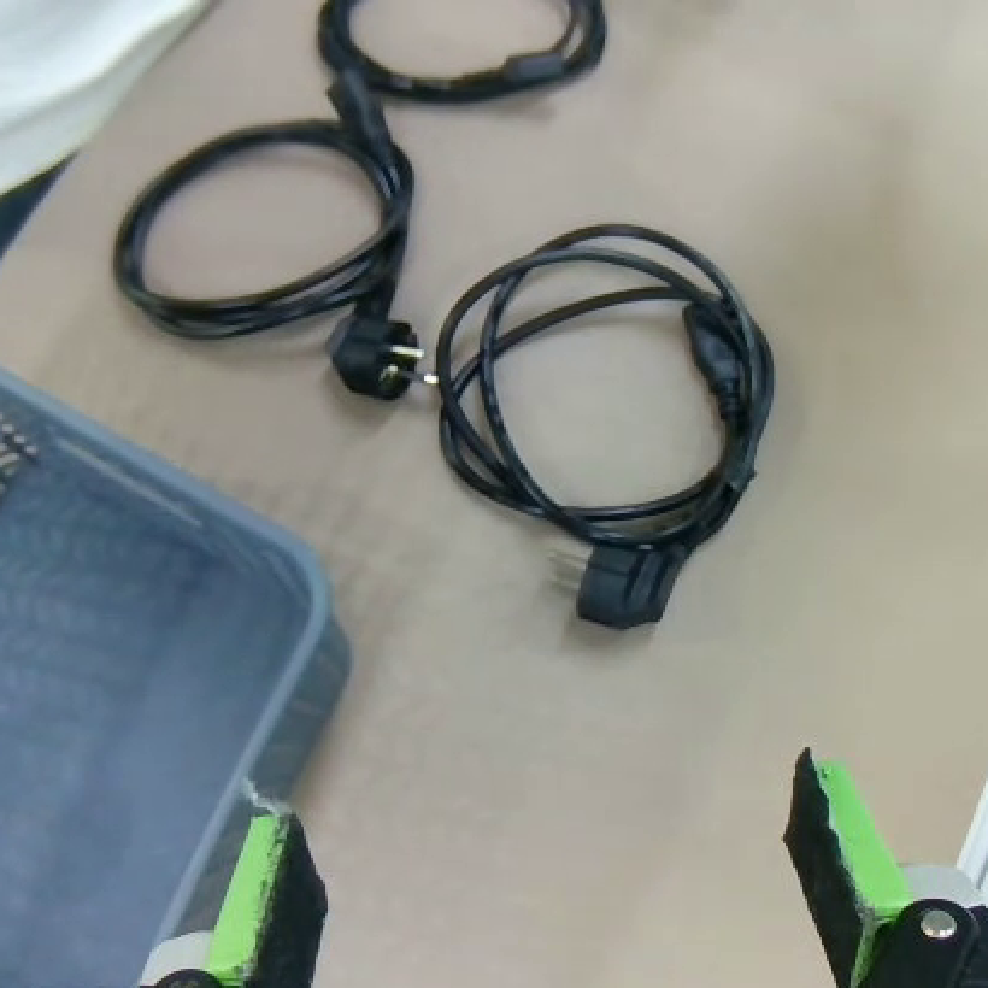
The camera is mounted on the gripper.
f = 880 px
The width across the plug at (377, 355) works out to 3.8 centimetres.
